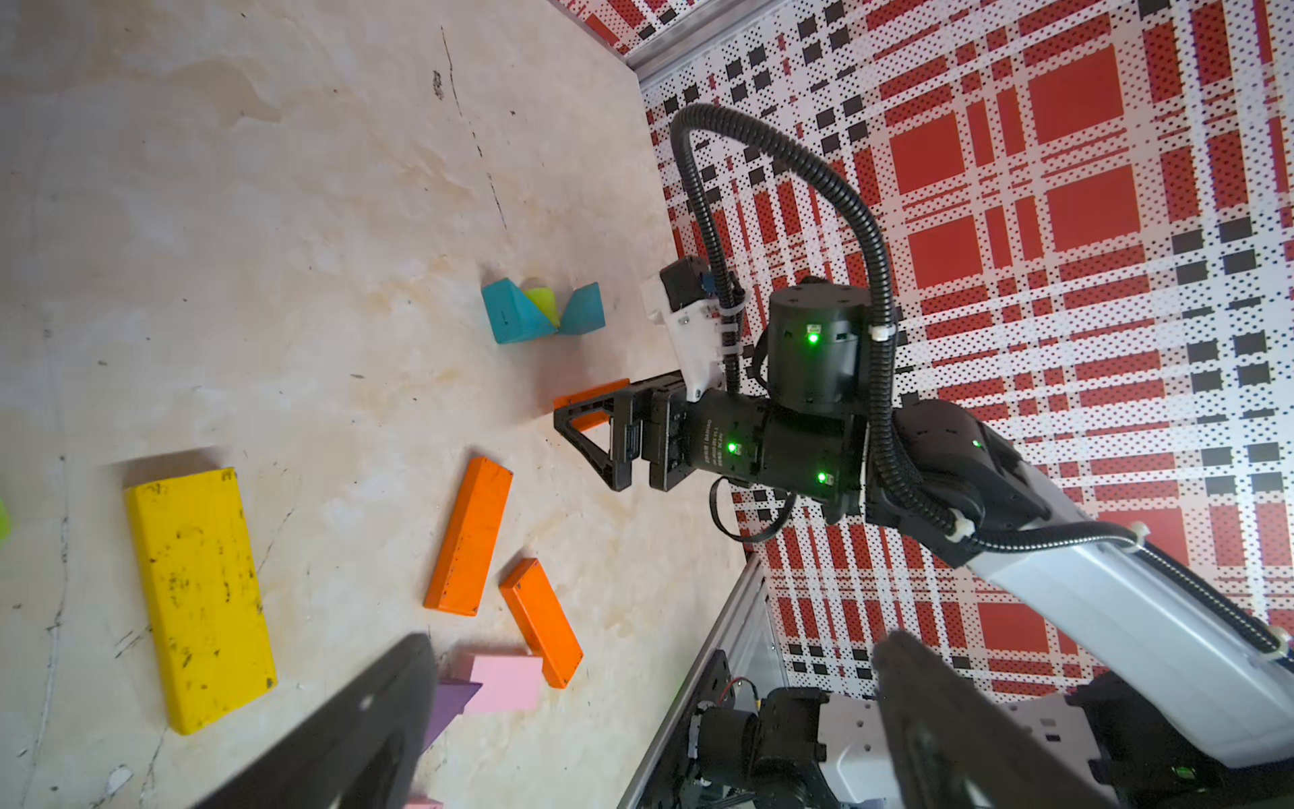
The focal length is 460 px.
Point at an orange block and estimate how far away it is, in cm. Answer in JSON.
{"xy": [455, 591], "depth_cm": 26.8}
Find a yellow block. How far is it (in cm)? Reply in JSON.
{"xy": [186, 512], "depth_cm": 17.5}
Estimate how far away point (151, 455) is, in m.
0.18
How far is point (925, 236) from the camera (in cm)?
56.3
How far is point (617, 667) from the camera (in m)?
0.40
